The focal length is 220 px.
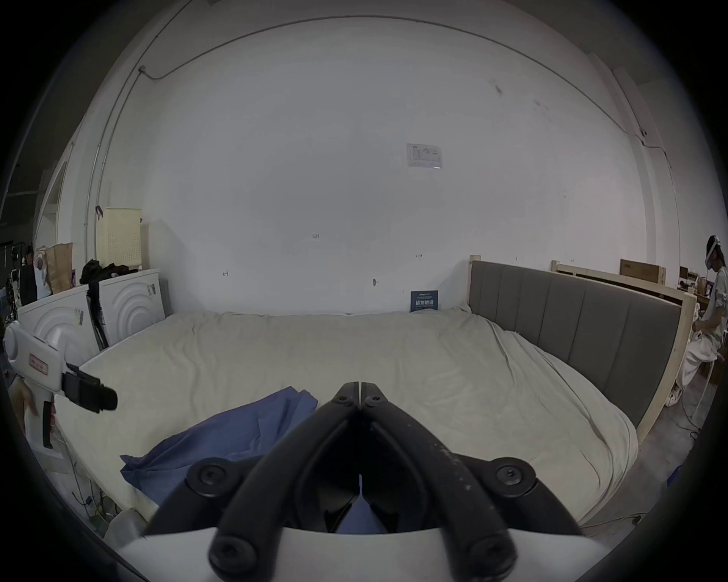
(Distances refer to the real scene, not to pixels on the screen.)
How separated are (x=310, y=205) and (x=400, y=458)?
131.0cm

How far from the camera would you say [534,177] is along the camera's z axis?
45.46 inches

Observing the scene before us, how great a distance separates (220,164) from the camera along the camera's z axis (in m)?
1.101

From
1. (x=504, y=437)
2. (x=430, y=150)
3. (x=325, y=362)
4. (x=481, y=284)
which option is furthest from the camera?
(x=430, y=150)

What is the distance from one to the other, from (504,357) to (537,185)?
1.457 metres

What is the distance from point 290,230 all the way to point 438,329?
0.987 m

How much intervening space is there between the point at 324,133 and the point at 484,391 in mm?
1511

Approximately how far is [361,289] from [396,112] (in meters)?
1.190

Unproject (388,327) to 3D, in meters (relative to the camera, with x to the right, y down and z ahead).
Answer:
(0.114, 0.170, 1.004)

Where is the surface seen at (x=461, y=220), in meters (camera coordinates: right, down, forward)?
(0.612, -0.450, 1.223)

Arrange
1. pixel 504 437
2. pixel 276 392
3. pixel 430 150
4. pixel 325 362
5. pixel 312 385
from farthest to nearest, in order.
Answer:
pixel 430 150
pixel 325 362
pixel 312 385
pixel 276 392
pixel 504 437

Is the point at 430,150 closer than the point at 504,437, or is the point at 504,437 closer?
the point at 504,437

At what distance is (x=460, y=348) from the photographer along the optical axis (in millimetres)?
731

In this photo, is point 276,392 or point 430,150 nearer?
point 276,392

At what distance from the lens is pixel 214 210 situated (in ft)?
3.825

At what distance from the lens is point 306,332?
3.129 feet

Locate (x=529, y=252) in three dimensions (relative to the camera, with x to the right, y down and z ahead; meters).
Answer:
(1.216, -0.288, 1.268)

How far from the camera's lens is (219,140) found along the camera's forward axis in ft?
3.470

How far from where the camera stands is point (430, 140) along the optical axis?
111.8 cm

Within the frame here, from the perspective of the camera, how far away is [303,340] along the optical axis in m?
0.868

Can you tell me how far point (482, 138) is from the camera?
1107 mm

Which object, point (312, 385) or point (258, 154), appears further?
point (258, 154)

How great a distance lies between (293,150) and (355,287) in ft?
3.154
